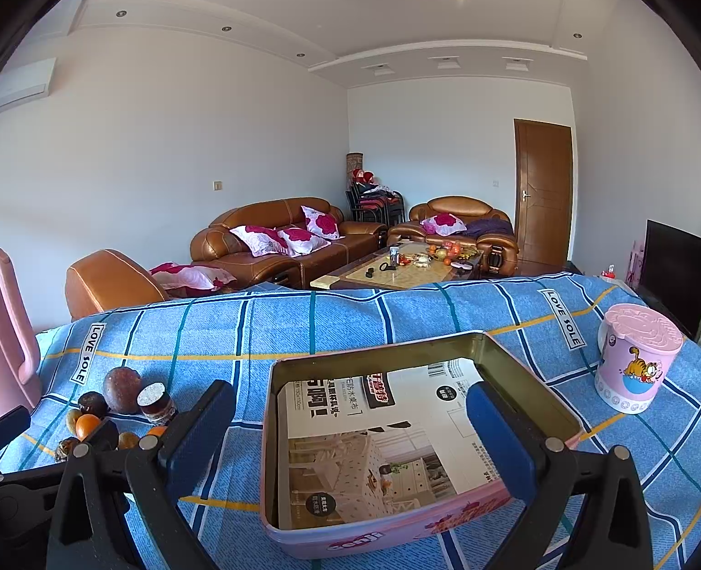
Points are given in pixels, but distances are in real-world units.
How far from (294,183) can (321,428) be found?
345.8cm

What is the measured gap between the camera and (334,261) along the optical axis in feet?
8.282

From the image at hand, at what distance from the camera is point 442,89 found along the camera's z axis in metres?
3.354

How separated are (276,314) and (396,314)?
0.428 feet

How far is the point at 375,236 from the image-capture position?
129.46 inches

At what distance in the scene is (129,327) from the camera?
0.277 m

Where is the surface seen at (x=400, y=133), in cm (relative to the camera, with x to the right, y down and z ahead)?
(77.5, -236.1, 387.3)

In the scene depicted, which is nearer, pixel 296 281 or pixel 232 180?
pixel 296 281

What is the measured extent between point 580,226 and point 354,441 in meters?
4.310

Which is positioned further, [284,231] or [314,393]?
[284,231]

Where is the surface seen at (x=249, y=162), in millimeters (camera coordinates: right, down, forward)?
(-1076, -1322, 2667)

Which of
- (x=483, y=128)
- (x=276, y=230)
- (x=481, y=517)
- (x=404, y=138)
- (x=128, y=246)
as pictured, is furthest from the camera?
(x=404, y=138)

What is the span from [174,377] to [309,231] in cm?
252.4

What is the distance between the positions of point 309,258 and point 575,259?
11.998 feet

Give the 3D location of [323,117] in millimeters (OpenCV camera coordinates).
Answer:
(-391, -2475, 3596)

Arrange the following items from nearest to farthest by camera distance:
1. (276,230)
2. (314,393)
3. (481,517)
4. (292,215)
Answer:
1. (481,517)
2. (314,393)
3. (276,230)
4. (292,215)

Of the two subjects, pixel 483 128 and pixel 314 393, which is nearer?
pixel 314 393

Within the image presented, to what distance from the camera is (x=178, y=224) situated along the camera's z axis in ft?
6.867

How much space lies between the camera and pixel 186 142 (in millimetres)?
1982

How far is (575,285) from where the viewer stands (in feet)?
1.071

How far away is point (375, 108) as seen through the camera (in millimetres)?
3902

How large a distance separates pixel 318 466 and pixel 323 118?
431.6 cm

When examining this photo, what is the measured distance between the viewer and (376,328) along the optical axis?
0.936 ft
